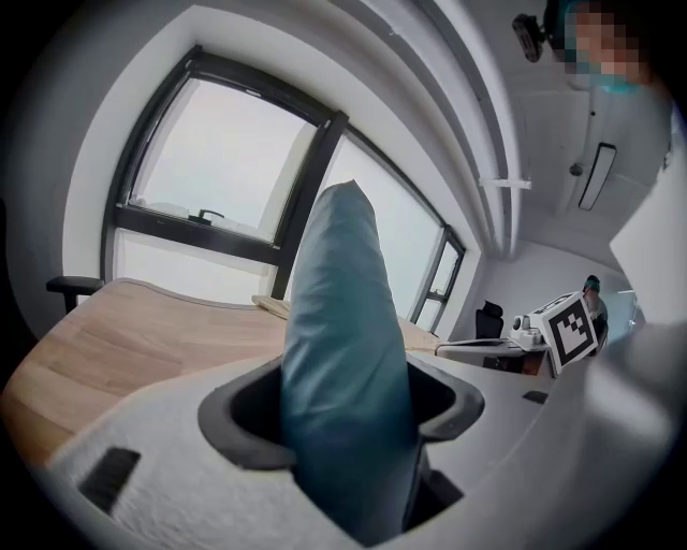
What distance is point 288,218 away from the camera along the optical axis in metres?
0.785

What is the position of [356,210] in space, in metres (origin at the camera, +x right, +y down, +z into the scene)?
(0.010, -0.047, 0.115)

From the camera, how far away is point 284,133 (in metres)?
0.686

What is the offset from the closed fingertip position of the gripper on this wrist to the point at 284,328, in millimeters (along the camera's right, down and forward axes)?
(-189, 116, 365)

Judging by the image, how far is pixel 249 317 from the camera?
0.451 meters

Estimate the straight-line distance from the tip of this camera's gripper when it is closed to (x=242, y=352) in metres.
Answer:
0.322

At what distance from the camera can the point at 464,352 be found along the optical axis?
152 millimetres

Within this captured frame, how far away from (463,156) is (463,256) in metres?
1.915

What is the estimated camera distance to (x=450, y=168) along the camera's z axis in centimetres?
101.7

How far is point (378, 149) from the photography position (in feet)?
3.166

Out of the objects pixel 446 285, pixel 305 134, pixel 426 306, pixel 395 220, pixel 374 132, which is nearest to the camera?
pixel 305 134

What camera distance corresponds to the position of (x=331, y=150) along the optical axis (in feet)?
2.515

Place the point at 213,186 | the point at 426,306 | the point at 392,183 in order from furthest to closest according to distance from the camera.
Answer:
the point at 426,306, the point at 392,183, the point at 213,186

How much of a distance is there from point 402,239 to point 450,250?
1268 millimetres

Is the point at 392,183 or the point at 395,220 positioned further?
the point at 395,220

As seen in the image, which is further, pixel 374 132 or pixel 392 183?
pixel 392 183

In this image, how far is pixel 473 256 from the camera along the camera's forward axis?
2238 millimetres

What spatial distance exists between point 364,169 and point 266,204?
712 millimetres

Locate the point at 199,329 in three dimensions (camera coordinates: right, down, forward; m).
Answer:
(-0.342, 0.132, 0.299)

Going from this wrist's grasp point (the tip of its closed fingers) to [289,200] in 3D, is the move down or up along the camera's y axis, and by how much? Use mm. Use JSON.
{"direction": "up", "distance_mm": 432}

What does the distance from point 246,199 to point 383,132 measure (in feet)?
2.908

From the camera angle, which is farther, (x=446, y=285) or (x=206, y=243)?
(x=446, y=285)

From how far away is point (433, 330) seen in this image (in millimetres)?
2517

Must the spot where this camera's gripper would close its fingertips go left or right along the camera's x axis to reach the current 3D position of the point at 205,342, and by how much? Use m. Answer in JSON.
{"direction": "left", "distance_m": 0.308}

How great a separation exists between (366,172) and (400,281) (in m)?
1.096

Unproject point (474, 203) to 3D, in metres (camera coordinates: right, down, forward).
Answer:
(1.466, -0.784, 1.426)

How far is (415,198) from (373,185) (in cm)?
54.0
